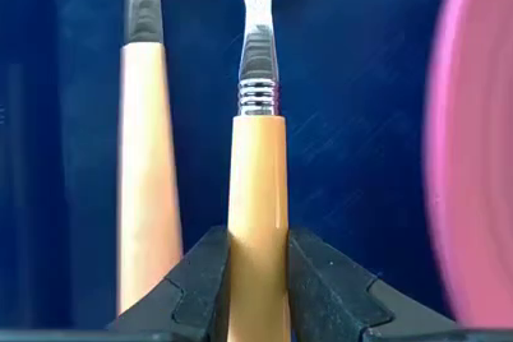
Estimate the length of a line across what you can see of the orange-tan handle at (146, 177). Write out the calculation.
True span ≈ 1.5 cm
Opposite edges: (120, 177), (175, 177)
Span in the image = 175 - 120 = 55 px
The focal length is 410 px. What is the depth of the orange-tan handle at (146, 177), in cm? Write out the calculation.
Depth = focal length · true span / span in the image = 410 · 1.5 / 55 = 11.2 cm
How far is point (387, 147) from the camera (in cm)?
12.7
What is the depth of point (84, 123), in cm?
12.1
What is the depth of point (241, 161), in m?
0.105
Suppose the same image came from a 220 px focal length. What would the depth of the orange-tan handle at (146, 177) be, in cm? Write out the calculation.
Depth = focal length · true span / span in the image = 220 · 1.5 / 55 = 6.0 cm
